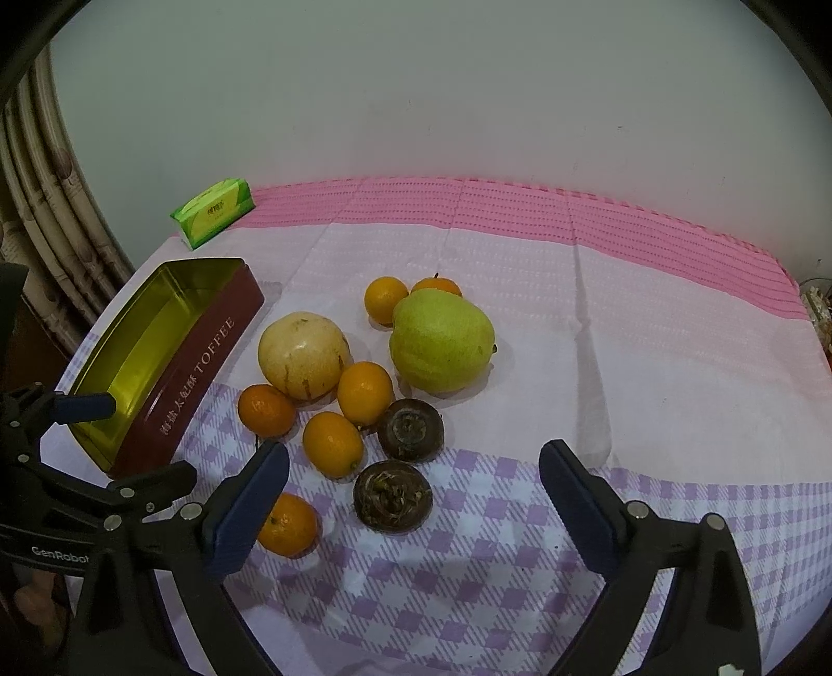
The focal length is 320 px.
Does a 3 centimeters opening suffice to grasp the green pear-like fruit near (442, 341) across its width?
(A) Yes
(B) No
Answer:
B
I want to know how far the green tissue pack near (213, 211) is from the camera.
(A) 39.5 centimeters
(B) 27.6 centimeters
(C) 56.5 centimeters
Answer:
A
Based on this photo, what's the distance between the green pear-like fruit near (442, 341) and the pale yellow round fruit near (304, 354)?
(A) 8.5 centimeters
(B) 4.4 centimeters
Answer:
A
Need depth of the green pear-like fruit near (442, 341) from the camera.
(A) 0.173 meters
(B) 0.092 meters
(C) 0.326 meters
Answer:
A
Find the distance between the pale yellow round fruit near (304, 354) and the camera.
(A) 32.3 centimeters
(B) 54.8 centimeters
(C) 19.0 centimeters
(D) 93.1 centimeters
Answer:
C
